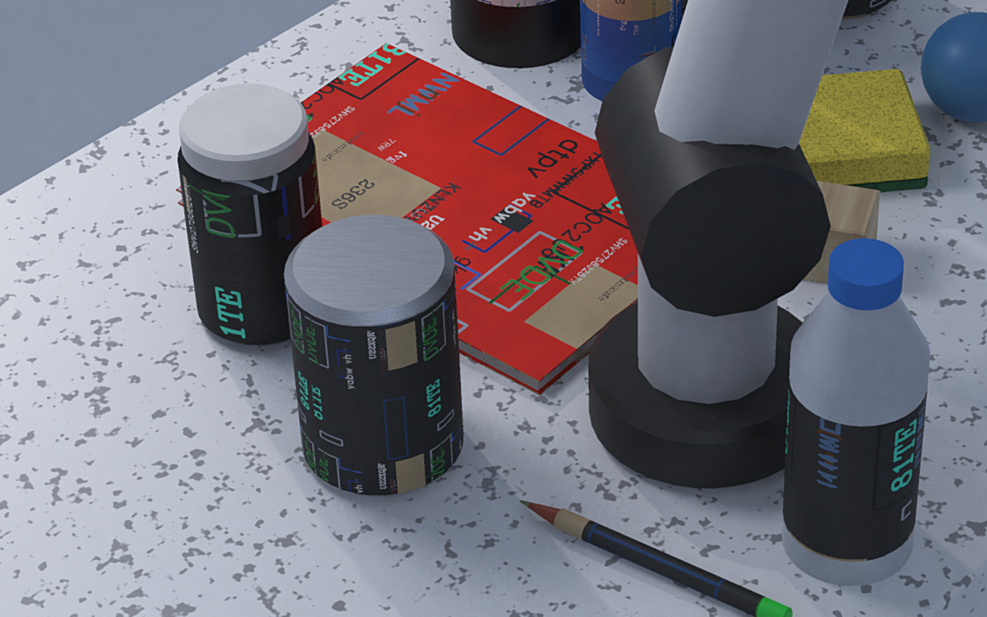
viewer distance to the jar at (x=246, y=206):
4 feet.
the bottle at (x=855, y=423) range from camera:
4 feet.
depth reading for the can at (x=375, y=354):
4 feet.
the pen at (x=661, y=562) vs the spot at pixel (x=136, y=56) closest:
The pen at (x=661, y=562).
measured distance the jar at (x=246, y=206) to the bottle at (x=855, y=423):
1 foot.
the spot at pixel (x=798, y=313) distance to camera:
4 feet.
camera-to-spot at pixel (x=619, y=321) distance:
4 feet.
